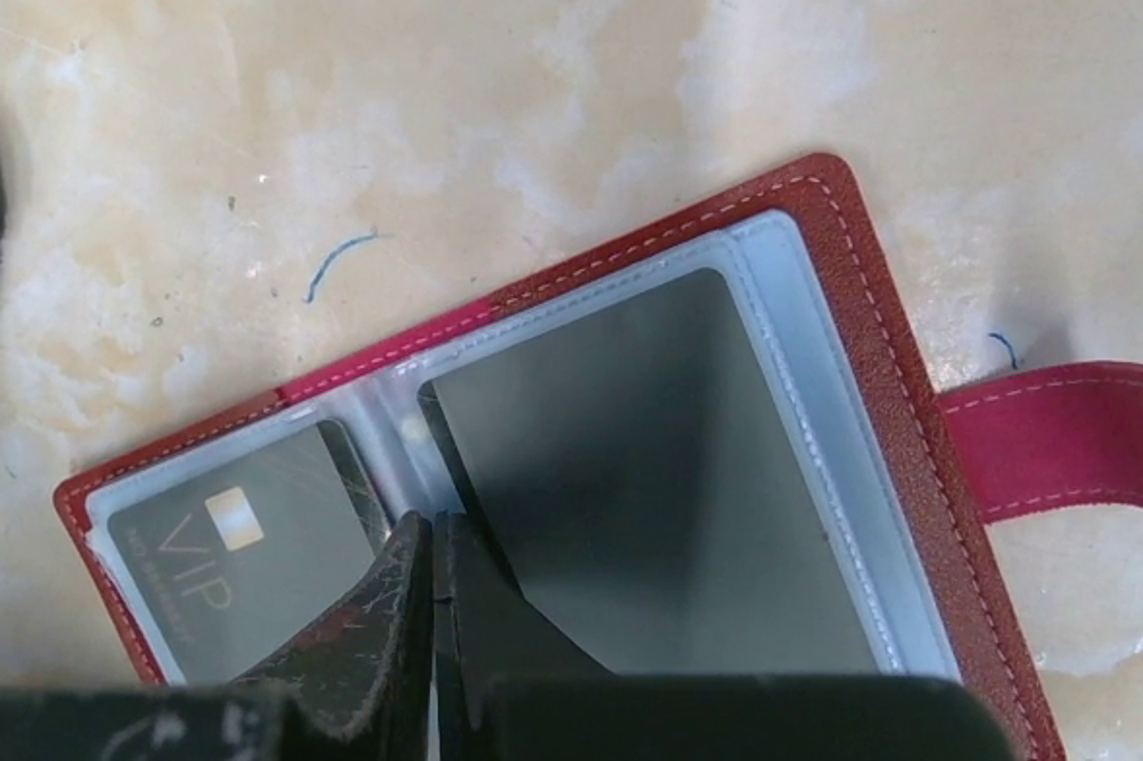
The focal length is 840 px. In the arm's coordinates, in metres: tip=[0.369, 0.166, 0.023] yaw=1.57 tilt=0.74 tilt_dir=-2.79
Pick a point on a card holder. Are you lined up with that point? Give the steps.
Card holder: at (680, 425)
Where the gripper would land if lowered vertically: (450, 517)
Error right in the image: about 0.040 m
Error up in the image: about 0.022 m
Image right, in the arm's axes = (cos(yaw), sin(yaw)) = (cos(1.57), sin(1.57)) = (0.001, 1.000)
Image up, in the arm's axes = (-sin(yaw), cos(yaw)) = (-1.000, 0.001)
Move = error right * image right + error up * image up = 0.040 * (0.001, 1.000) + 0.022 * (-1.000, 0.001) = (-0.022, 0.040) m
New position = tip + move = (0.369, 0.166) + (-0.022, 0.040) = (0.347, 0.206) m
Length of the move = sqrt((-0.022)^2 + 0.040^2) = 0.046 m
Lined up (within 0.02 m)? 0.046 >= 0.02, so no
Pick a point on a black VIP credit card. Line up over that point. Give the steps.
Black VIP credit card: at (247, 547)
Where the gripper would land if lowered vertically: (450, 517)
Error right in the image: about -0.037 m
Error up in the image: about -0.006 m
Image right, in the arm's axes = (cos(yaw), sin(yaw)) = (cos(1.57), sin(1.57)) = (0.001, 1.000)
Image up, in the arm's axes = (-sin(yaw), cos(yaw)) = (-1.000, 0.001)
Move = error right * image right + error up * image up = -0.037 * (0.001, 1.000) + (-0.006) * (-1.000, 0.001) = (0.006, -0.037) m
New position = tip + move = (0.369, 0.166) + (0.006, -0.037) = (0.375, 0.129) m
Length of the move = sqrt(0.006^2 + (-0.037)^2) = 0.037 m
Lined up before moving (within 0.02 m)? 0.037 >= 0.02, so no
